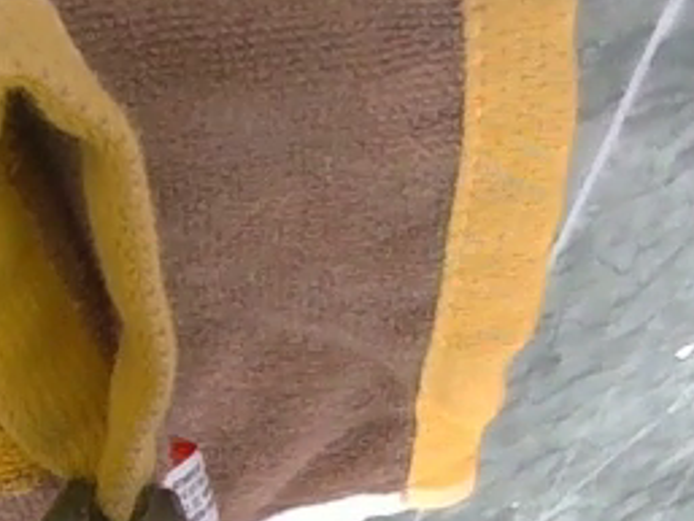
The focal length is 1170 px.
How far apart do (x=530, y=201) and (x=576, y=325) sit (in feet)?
0.247

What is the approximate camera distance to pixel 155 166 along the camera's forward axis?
0.473 ft

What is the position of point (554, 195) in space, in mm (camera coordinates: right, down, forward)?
(27, -8, 164)

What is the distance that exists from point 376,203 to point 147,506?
0.054 metres

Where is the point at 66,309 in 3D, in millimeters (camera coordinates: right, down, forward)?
(-34, 6, 136)

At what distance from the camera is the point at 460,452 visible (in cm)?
20.5

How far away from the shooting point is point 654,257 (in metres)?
0.233

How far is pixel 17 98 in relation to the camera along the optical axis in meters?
0.124

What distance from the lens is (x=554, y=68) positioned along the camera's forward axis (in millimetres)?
154

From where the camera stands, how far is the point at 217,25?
138 mm

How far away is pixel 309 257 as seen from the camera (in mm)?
161

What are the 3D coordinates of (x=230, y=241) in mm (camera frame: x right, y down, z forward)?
(-16, -2, 155)

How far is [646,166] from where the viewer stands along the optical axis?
0.217 m

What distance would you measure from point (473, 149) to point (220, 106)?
34 millimetres

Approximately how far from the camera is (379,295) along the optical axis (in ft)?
0.553
